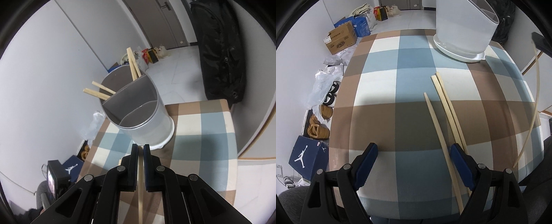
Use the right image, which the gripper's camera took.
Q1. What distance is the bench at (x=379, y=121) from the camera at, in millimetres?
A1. about 130mm

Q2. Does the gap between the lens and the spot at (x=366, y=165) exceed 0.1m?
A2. nope

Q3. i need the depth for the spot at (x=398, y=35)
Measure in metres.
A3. about 0.202m

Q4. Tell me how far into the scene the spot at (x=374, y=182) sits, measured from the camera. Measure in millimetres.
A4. about 104mm

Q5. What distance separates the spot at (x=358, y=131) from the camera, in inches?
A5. about 4.9in

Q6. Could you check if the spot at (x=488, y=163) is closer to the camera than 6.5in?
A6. yep

